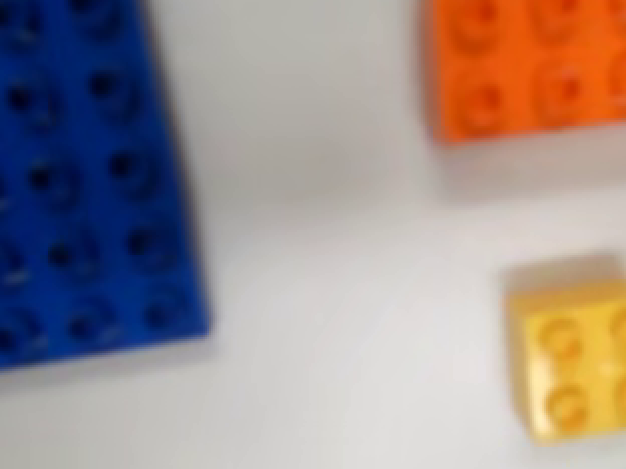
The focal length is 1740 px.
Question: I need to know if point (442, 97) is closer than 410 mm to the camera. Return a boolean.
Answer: True

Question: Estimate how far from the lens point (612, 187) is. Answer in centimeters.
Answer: About 26.3 cm from the camera.

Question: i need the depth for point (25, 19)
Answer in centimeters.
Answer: I'd estimate 23.5 cm.

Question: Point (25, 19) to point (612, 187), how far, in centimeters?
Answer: Roughly 9.1 cm.

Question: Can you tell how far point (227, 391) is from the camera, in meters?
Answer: That's 0.252 m.

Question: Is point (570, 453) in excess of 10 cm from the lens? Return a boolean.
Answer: True

